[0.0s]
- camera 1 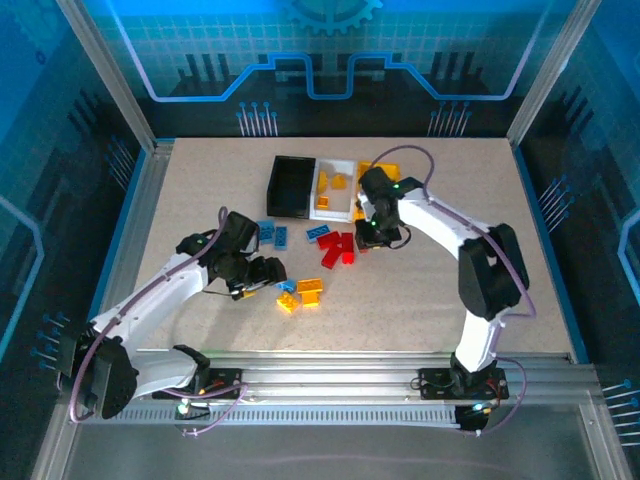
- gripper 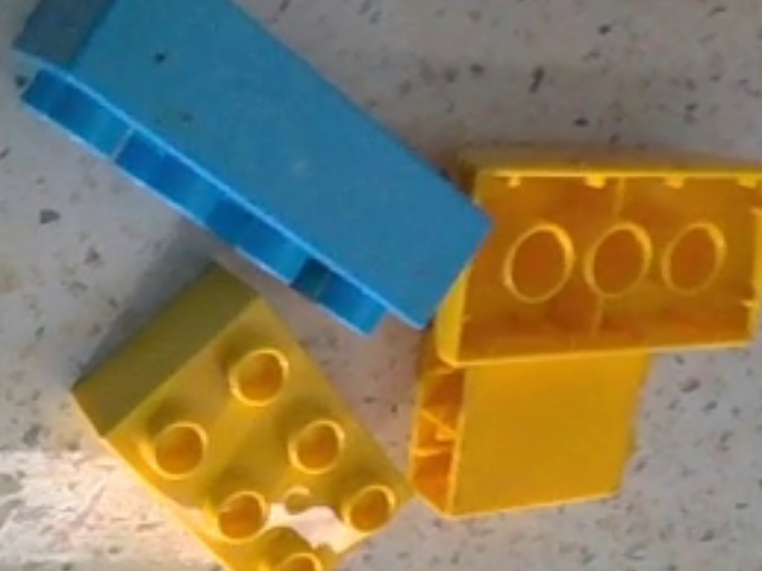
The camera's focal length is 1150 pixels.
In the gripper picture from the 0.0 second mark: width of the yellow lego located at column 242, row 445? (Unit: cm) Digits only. 3.1
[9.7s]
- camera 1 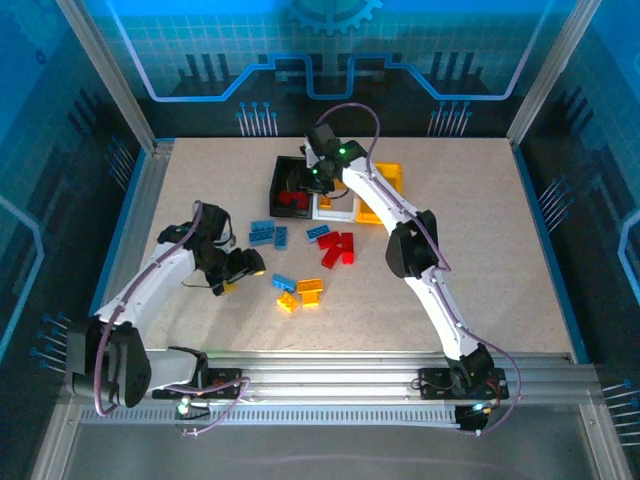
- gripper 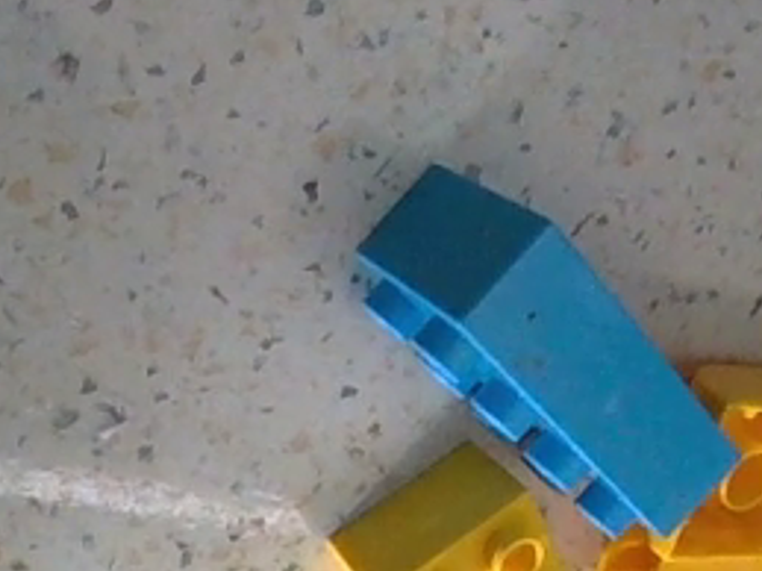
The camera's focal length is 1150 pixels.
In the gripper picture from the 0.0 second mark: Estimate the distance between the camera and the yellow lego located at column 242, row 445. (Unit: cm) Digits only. 17.5
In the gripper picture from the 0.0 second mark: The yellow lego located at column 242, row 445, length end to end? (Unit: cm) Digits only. 4.9
